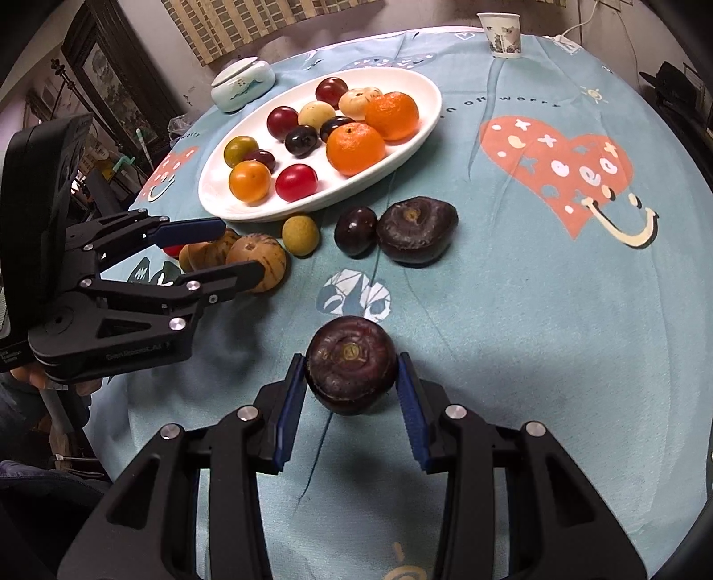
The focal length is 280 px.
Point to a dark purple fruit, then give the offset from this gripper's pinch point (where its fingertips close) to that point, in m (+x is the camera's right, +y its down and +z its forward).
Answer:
(351, 364), offset (-0.002, -0.007, -0.022)

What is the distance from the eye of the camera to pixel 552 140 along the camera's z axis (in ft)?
0.536

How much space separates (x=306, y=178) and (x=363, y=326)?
12.4 cm

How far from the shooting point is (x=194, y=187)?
0.982 feet

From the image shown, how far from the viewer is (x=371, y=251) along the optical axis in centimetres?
17.4

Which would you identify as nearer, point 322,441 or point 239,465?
point 239,465

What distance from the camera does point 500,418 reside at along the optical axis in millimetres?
108

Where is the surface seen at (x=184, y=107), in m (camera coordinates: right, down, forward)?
(-1.019, -1.113, 1.140)

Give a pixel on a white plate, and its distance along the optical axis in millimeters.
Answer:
(428, 121), 167 millimeters

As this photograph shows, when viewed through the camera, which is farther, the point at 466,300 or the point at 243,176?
the point at 243,176

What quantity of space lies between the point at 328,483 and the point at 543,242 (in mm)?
185

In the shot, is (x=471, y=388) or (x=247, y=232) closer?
(x=471, y=388)

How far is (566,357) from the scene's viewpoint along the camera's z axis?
10.8 centimetres

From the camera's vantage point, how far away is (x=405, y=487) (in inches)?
4.15

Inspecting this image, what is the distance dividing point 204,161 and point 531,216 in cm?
40.2

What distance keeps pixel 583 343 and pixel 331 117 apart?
275mm

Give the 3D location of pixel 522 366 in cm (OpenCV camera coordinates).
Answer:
(8.5, 3.8, 11.5)

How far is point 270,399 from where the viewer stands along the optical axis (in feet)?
0.281

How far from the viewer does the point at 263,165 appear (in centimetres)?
20.9

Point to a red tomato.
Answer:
(172, 250)
